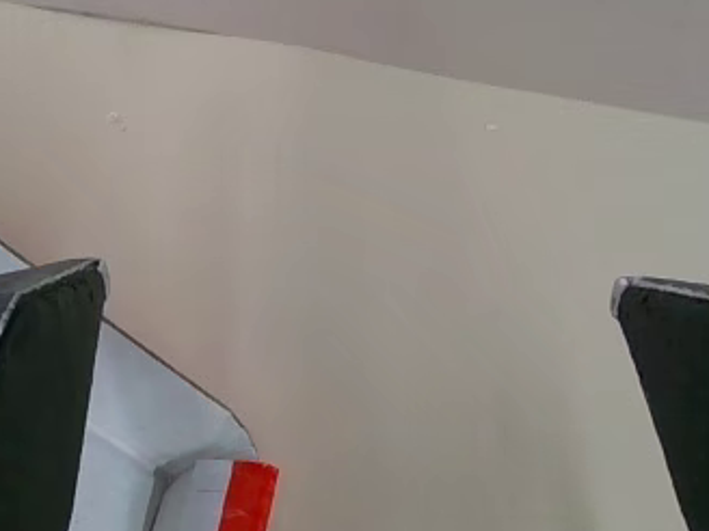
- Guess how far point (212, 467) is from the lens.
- Roughly 0.166 metres
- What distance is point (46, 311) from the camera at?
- Roughly 0.079 metres
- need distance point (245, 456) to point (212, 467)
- Roughly 0.008 metres
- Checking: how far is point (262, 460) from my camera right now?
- Roughly 0.179 metres
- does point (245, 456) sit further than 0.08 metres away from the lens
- Yes
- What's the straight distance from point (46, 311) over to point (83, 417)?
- Roughly 0.019 metres
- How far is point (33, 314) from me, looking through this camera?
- Roughly 0.076 metres
